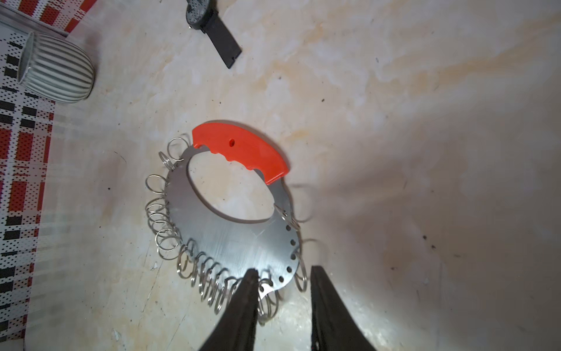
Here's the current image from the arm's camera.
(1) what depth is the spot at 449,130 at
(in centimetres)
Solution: 10.6 cm
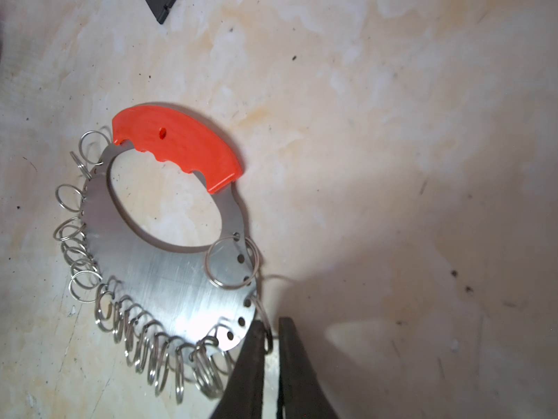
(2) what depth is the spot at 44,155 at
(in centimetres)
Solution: 22.9 cm
